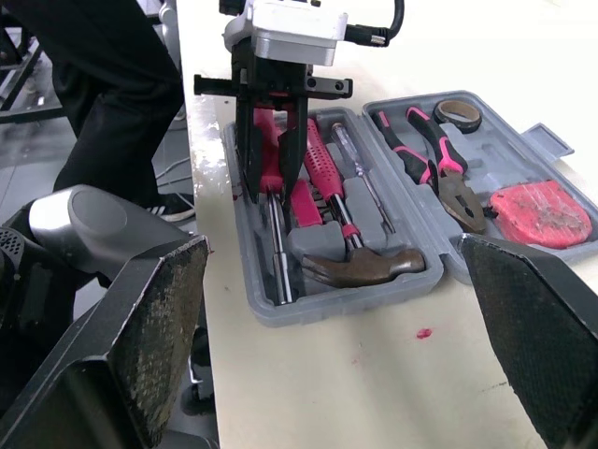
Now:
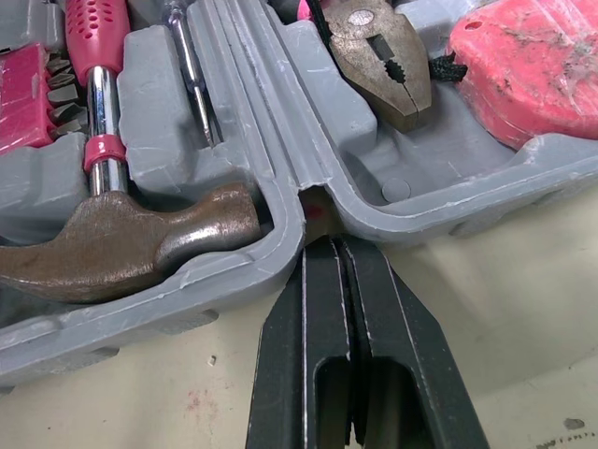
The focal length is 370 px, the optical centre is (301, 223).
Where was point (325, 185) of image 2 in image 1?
[447, 253]
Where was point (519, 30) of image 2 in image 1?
[519, 201]
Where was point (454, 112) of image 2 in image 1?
[491, 231]
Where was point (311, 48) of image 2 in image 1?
[431, 197]
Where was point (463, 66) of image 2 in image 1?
[496, 212]
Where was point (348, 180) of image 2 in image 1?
[457, 253]
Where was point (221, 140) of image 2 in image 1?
[395, 232]
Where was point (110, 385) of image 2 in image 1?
[355, 327]
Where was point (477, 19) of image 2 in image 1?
[502, 194]
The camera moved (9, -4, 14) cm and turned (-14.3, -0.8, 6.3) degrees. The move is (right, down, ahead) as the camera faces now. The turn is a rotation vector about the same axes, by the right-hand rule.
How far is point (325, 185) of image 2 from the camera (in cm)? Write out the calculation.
Match in image 1: (447, 253)
Lens distortion: small
Corrected for the turn = (447, 253) rotated by (14.3, 0.8, -6.3) degrees = (453, 143)
Shift in x = 453 - 325 = 128 px
Pixels from centre = 453 - 301 = 152 px
Depth = (focal length × move right - pixels from centre × move ahead) / shift = (370 × 9 - 152 × 14) / 128 = (3330 - 2128) / 128 = 1202 / 128 = 9.4 cm
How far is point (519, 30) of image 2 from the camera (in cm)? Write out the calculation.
Match in image 1: (519, 201)
Lens distortion: small
Corrected for the turn = (519, 201) rotated by (14.3, 0.8, -6.3) degrees = (529, 78)
Shift in y = 78 - 30 = 48 px
Pixels from centre = 78 - 223 = -145 px
Depth = (focal length × move down - pixels from centre × move ahead) / shift = (370 × (-4) - (-145) × 14) / 48 = (-1480 - (-2030)) / 48 = 550 / 48 = 11.5 cm
